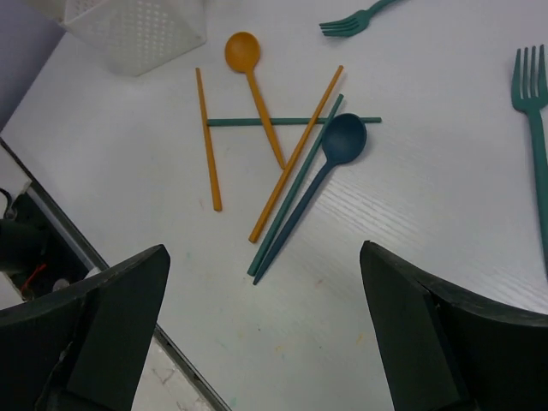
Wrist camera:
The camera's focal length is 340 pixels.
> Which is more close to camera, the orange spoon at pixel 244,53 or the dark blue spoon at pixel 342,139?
the dark blue spoon
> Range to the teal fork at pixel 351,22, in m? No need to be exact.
0.33 meters
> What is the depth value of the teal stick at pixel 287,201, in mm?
311 millimeters
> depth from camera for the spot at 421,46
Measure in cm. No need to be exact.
30 centimeters
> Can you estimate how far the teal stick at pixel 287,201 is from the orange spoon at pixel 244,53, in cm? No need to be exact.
18 centimeters
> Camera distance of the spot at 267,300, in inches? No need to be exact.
12 inches
